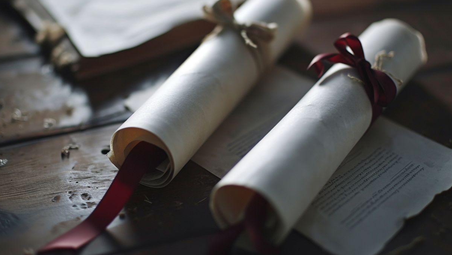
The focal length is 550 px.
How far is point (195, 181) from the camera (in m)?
0.436
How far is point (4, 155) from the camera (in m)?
0.457
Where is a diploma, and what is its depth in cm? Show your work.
Location: (314, 135)
Opposite edges: (224, 227), (411, 29)
Apparent size = sqrt((411 - 224)**2 + (227 - 29)**2) = 272 px
Real size ~ 19.6 cm
Depth = focal length * real size / apparent size = 550 * 19.6 / 272 = 39.6 cm
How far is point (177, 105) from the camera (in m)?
0.423
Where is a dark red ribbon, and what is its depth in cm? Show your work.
Location: (111, 197)
Opposite edges: (43, 252), (157, 147)
Apparent size = sqrt((157 - 43)**2 + (252 - 147)**2) = 155 px
Real size ~ 11.5 cm
Depth = focal length * real size / apparent size = 550 * 11.5 / 155 = 40.8 cm
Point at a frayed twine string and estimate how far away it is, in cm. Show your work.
Location: (245, 29)
Opposite edges: (205, 5), (270, 54)
Apparent size = sqrt((270 - 205)**2 + (54 - 5)**2) = 81 px
Real size ~ 7.3 cm
Depth = focal length * real size / apparent size = 550 * 7.3 / 81 = 49.6 cm
